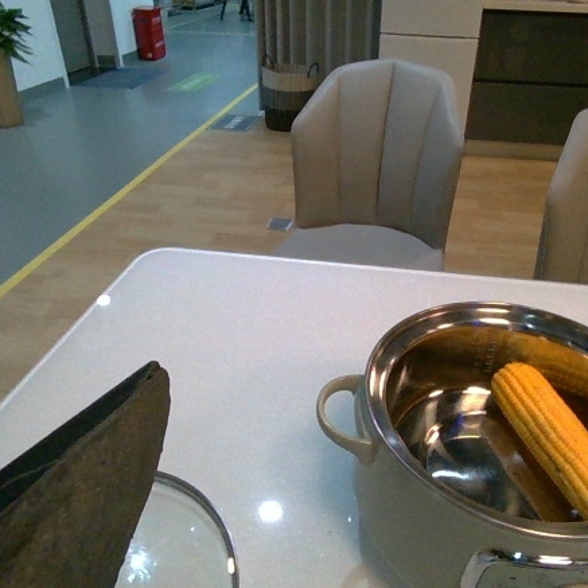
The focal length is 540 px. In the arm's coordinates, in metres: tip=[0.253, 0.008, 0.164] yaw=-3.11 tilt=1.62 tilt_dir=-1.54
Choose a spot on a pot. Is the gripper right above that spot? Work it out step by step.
Pot: at (428, 534)
Where the gripper would land: below the image
Offset right in the image ≈ 0.054 m
Offset up in the image ≈ 0.152 m
Image right, in the arm's axes = (cos(yaw), sin(yaw)) = (cos(-3.11), sin(-3.11)) = (-1.000, -0.032)
Image up, in the arm's axes = (-sin(yaw), cos(yaw)) = (0.032, -1.000)
Move = offset right · image right + offset up · image up = 0.054 · (-1.000, -0.032) + 0.152 · (0.032, -1.000) = (-0.049, -0.154) m
New position = tip + move = (0.253, 0.008) + (-0.049, -0.154) = (0.204, -0.146) m
Distance to move = √((-0.049)² + (-0.154)²) = 0.162 m
Lined up (within 0.02 m)? 0.162 ≥ 0.02, so no
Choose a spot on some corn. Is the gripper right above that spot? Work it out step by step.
Corn: at (556, 433)
Where the gripper would land: below the image
Offset right in the image ≈ 0.171 m
Offset up in the image ≈ 0.245 m
Image right, in the arm's axes = (cos(yaw), sin(yaw)) = (cos(-3.11), sin(-3.11)) = (-1.000, -0.032)
Image up, in the arm's axes = (-sin(yaw), cos(yaw)) = (0.032, -1.000)
Move = offset right · image right + offset up · image up = 0.171 · (-1.000, -0.032) + 0.245 · (0.032, -1.000) = (-0.163, -0.250) m
New position = tip + move = (0.253, 0.008) + (-0.163, -0.250) = (0.090, -0.242) m
Distance to move = √((-0.163)² + (-0.250)²) = 0.298 m
Lined up (within 0.02 m)? 0.298 ≥ 0.02, so no
